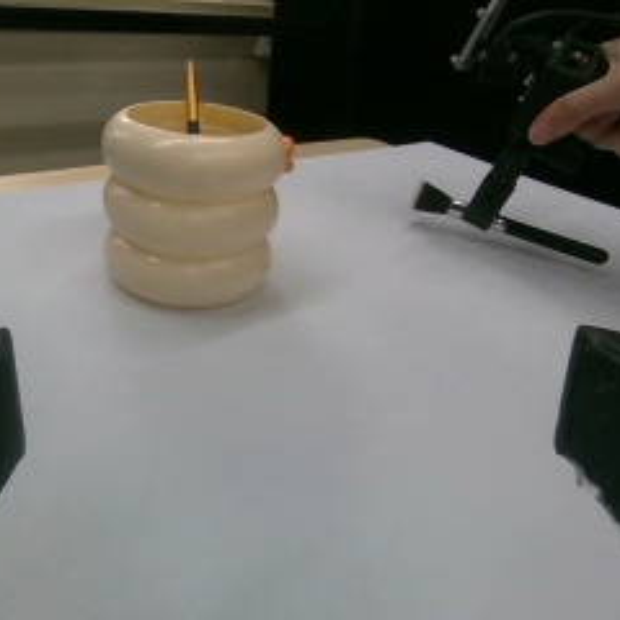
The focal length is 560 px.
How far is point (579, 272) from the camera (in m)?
0.42
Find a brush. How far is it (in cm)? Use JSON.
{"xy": [435, 200], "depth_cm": 46.3}
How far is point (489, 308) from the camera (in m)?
0.36
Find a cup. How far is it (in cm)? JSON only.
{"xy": [189, 189], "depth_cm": 28.2}
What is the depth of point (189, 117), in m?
0.33
